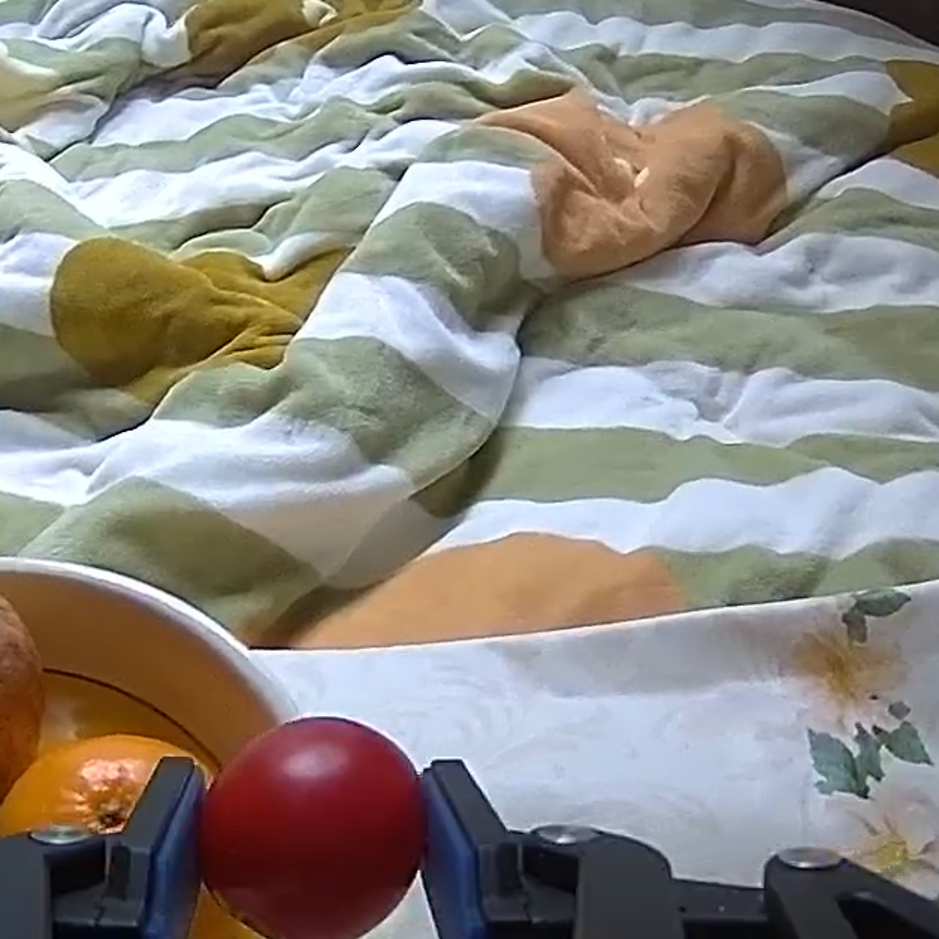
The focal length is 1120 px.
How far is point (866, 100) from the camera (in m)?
0.79
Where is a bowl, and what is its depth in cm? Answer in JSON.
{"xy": [141, 598], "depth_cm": 28.0}
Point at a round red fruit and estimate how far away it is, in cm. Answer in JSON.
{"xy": [313, 853], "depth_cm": 12.5}
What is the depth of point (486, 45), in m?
0.88
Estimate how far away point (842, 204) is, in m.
0.72
